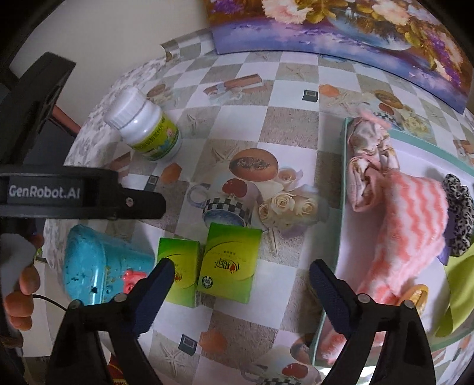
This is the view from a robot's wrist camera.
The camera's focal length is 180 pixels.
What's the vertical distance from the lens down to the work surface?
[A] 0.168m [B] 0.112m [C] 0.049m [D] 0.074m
A
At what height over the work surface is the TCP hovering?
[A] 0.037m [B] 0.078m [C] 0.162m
A
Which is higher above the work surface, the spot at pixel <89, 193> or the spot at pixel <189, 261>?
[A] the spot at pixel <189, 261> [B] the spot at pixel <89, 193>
B
